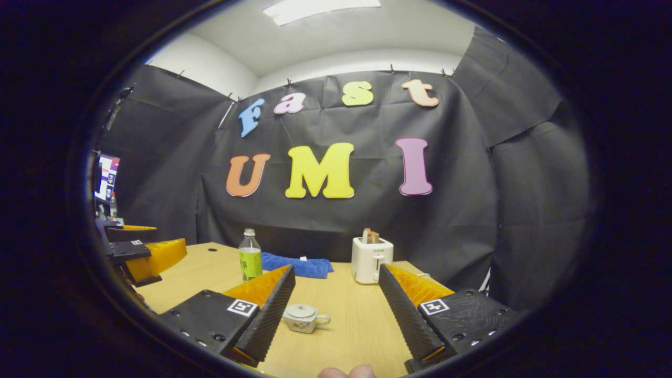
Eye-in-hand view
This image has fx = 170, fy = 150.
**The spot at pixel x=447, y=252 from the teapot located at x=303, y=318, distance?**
roughly 29.0 inches

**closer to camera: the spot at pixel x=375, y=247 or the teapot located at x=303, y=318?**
The nearer one is the teapot located at x=303, y=318.

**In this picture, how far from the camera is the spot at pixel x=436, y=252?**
Somewhere near 27.5 inches.

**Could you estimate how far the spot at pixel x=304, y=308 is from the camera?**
Around 10.7 inches.

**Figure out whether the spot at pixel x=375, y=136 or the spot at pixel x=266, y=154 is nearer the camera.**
The closer one is the spot at pixel x=375, y=136.

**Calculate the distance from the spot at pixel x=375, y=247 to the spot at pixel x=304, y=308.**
approx 13.1 inches

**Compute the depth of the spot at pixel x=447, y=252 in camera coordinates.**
It's 26.4 inches away.

